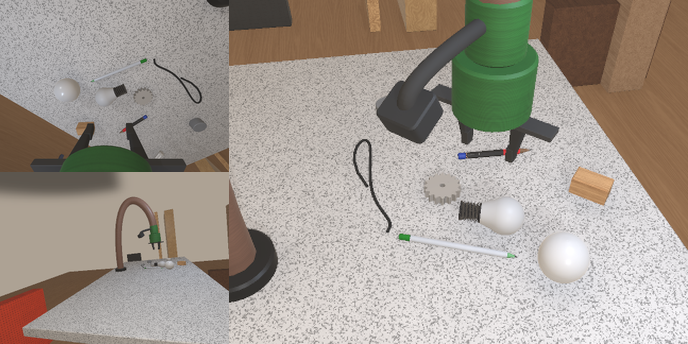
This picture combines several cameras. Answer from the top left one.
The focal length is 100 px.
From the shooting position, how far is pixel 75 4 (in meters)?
0.186

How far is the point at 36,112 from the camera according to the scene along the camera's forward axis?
0.979 feet

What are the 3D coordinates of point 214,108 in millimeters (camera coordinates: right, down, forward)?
(286, 66, 288)

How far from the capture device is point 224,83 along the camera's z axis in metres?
0.254

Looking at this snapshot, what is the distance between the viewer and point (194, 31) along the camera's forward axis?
0.672 ft

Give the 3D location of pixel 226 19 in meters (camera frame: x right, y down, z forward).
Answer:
(0.217, -0.128, 0.196)

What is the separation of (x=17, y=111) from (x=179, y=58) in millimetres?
1858

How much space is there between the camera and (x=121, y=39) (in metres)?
0.212

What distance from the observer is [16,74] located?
0.247 m

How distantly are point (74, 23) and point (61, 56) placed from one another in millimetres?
77

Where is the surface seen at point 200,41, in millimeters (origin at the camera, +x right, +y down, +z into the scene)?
(181, -94, 212)

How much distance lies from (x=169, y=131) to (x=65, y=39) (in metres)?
0.397

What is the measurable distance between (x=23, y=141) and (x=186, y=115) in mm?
2268

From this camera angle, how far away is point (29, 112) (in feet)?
4.330

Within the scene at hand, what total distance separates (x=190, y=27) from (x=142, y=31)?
0.312 ft

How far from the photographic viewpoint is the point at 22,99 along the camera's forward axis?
27.7cm

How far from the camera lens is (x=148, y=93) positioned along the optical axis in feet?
0.830
